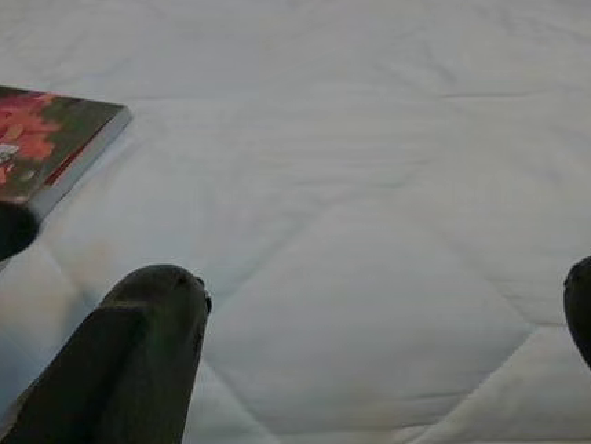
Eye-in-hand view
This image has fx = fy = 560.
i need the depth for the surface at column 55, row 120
about 34.8 cm

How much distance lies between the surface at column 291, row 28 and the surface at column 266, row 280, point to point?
about 22.3 cm

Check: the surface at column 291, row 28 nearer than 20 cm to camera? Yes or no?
no

